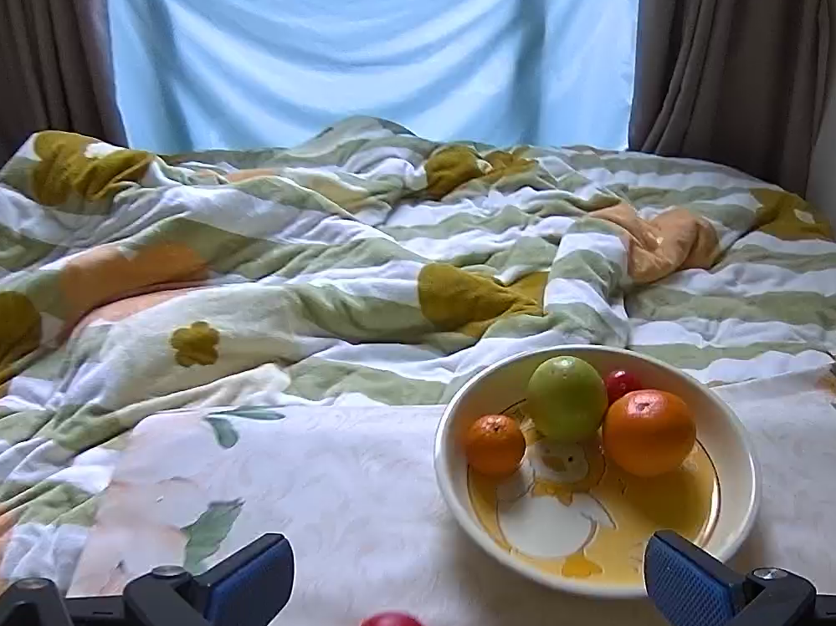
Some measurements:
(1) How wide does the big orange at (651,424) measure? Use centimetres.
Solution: 5.7
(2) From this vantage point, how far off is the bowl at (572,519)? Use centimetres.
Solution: 35.5
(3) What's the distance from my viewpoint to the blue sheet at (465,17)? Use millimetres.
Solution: 1254
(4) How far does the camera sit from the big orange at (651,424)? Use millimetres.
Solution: 354
